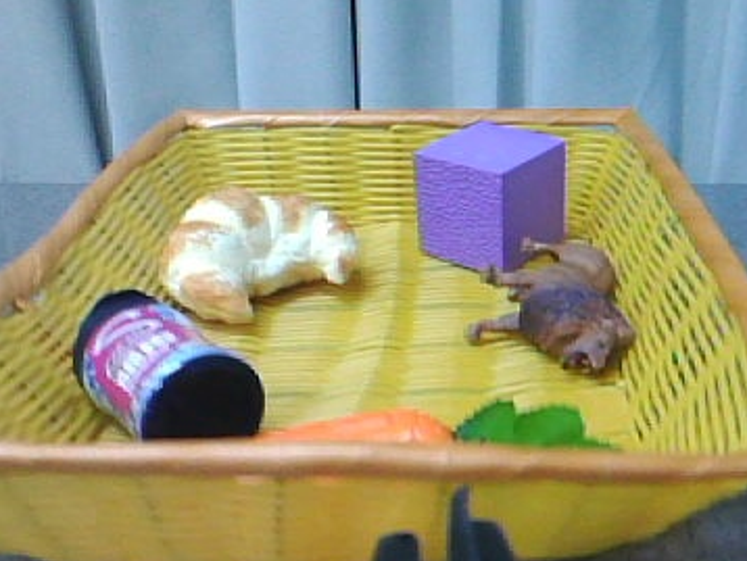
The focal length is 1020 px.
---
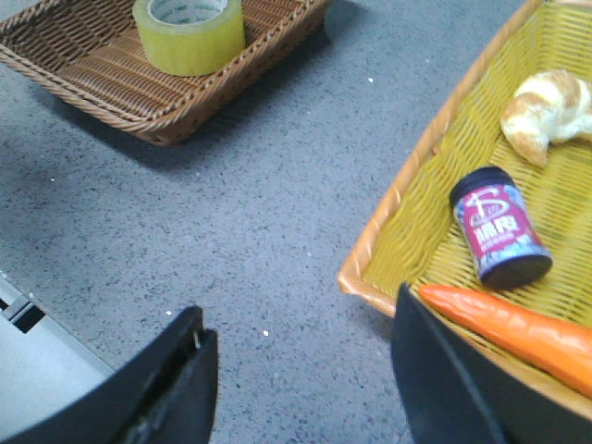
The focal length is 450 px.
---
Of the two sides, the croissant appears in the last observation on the right.
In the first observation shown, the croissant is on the left.
